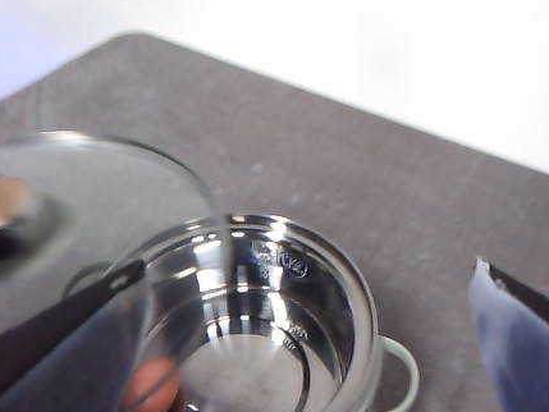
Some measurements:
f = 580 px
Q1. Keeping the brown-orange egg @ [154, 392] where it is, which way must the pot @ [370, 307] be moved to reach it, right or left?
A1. left

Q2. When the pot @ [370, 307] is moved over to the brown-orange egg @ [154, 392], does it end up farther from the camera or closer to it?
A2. closer

